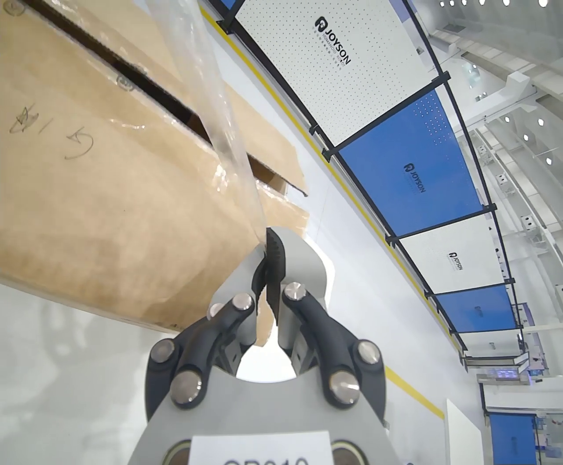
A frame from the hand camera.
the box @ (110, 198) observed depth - 4.3 inches
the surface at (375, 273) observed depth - 84.1 inches
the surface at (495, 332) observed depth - 134.6 inches
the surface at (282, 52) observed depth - 71.7 inches
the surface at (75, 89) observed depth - 4.0 inches
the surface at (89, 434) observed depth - 7.2 inches
